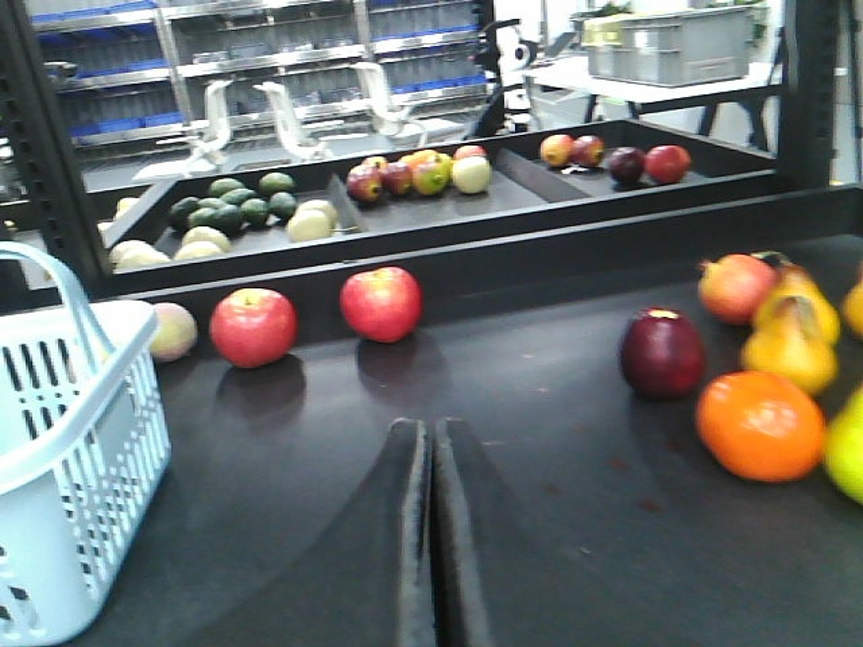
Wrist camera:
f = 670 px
In the photo, the basket at (85, 448) is found to the left of the gripper.
The axial distance from the jaws to the basket at (85, 448) is 29.2 centimetres.
